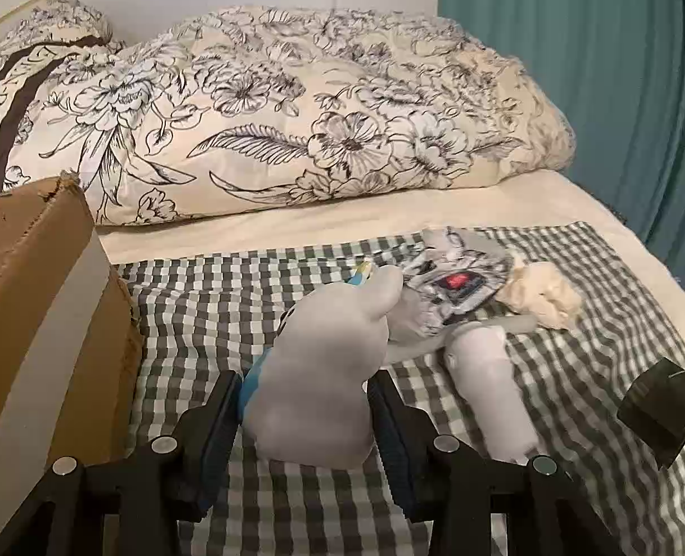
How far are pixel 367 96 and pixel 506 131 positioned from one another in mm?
232

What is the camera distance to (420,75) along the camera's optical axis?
0.463 meters

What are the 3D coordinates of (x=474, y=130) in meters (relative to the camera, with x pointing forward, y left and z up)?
(0.445, -0.195, 0.213)

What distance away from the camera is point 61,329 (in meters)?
0.123

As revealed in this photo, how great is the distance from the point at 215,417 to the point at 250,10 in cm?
69.9

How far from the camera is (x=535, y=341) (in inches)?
10.42

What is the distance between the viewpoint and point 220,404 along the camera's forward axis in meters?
0.090

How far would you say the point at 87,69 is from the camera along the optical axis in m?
0.322

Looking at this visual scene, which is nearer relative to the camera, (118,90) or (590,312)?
(590,312)

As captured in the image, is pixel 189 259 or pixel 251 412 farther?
pixel 189 259

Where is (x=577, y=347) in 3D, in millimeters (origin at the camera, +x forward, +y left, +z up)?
(253, -212, -58)

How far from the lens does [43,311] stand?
0.110 metres

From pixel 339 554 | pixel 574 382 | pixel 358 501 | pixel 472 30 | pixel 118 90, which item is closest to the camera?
pixel 339 554

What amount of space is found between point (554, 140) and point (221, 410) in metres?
0.664

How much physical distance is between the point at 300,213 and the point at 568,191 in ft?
1.564

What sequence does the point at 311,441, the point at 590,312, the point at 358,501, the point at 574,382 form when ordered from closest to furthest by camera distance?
the point at 311,441
the point at 358,501
the point at 574,382
the point at 590,312

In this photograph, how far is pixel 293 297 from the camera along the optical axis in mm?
300

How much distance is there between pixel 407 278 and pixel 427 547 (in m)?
0.176

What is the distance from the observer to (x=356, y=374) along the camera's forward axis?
0.100 metres

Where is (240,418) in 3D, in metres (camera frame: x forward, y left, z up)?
(0.095, 0.030, -0.042)

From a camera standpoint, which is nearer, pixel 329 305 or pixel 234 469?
pixel 329 305

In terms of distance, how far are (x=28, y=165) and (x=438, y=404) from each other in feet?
1.641

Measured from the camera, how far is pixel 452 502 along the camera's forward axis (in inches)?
2.25
